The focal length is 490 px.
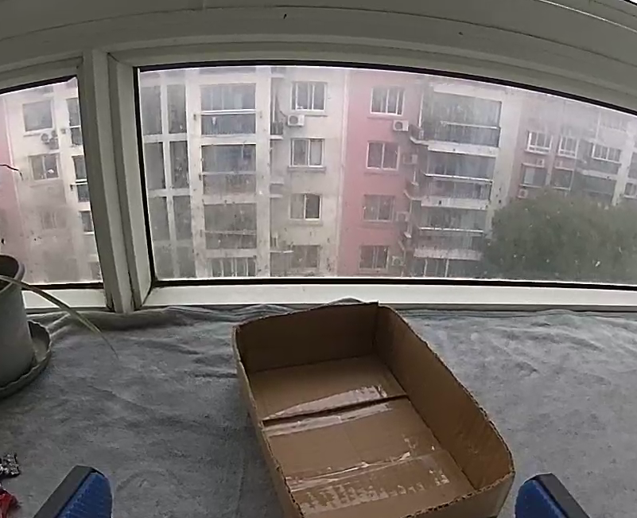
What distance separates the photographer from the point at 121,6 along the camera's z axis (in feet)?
1.400

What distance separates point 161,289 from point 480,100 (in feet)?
1.560

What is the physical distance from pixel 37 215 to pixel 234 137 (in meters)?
0.281

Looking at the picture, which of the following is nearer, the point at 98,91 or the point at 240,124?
the point at 98,91

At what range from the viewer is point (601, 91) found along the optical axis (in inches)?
20.69

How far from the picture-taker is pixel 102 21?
43.1 cm

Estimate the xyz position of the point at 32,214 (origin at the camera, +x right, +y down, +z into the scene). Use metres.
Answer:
(-0.377, -0.072, 0.573)

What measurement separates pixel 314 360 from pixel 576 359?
332mm

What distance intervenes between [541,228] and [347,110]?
317 mm

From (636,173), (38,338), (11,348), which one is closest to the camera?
(11,348)

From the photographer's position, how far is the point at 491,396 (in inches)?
18.92

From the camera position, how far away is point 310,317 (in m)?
0.504

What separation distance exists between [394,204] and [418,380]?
0.246 m

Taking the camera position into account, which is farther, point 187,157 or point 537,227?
point 537,227

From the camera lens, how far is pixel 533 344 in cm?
57.2

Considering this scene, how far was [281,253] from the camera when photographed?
63.5cm

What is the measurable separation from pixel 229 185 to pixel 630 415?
0.545 meters

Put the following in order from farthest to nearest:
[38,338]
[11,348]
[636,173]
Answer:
[636,173] → [38,338] → [11,348]

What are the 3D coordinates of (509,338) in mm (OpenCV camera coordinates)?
(244, 95, 586)

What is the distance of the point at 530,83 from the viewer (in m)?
0.536

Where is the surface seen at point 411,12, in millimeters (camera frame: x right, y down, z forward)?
(94, -256, 453)

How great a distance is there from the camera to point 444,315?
62.9 cm

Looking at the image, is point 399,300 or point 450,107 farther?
point 399,300
